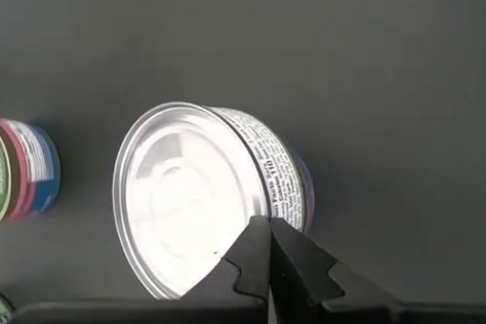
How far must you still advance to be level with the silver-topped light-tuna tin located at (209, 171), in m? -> 0.022 m.
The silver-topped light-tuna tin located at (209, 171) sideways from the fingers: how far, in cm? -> 2.1 cm to the left.
